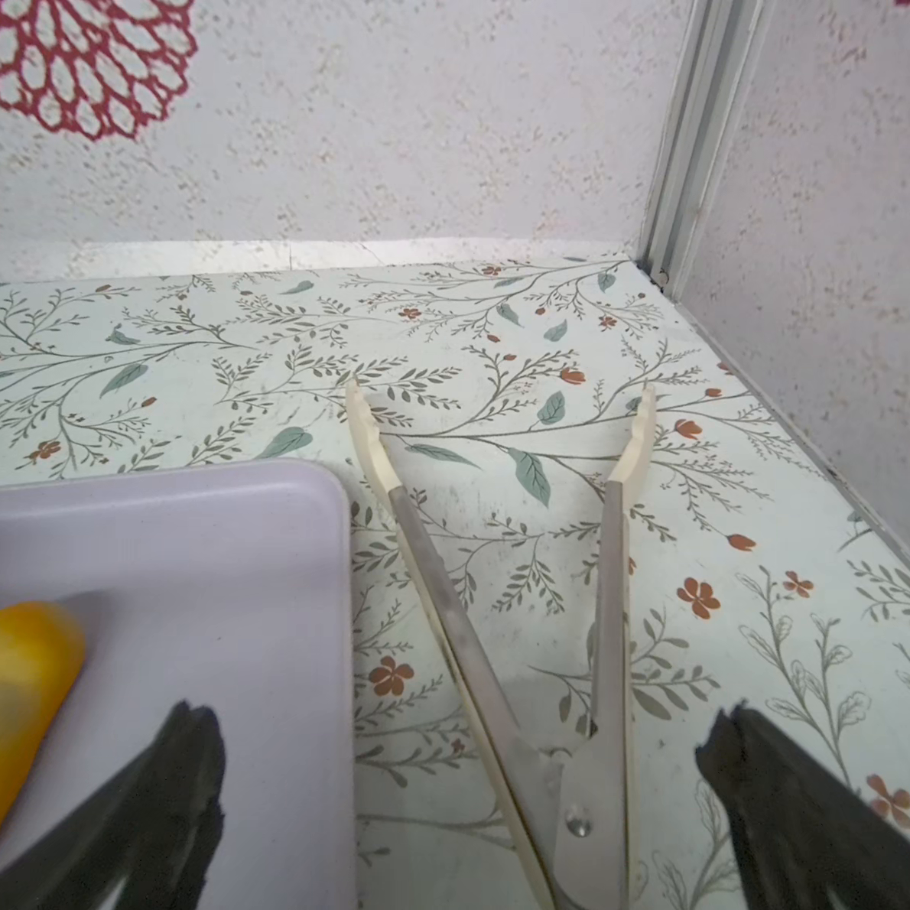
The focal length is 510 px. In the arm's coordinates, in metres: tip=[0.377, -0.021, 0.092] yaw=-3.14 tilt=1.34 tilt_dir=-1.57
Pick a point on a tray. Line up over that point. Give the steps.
Tray: at (199, 565)
Going straight down, the gripper lands at: (468, 867)
Gap right in the picture ≈ -0.111 m
Gap up in the picture ≈ 0.093 m
Picture right, in the arm's axes = (cos(yaw), sin(yaw)) = (cos(-3.14), sin(-3.14)) = (-1.000, -0.002)
Picture up, in the arm's axes = (-sin(yaw), cos(yaw)) = (0.002, -1.000)
Move = gap right × picture right + gap up × picture up = -0.111 × (-1.000, -0.002) + 0.093 × (0.002, -1.000) = (0.111, -0.093) m
Target = tip + move = (0.377, -0.021) + (0.111, -0.093) = (0.488, -0.114) m
Distance to move = √(0.111² + (-0.093)²) = 0.145 m
Lined up before moving (within 0.02 m)? 0.145 ≥ 0.02, so no
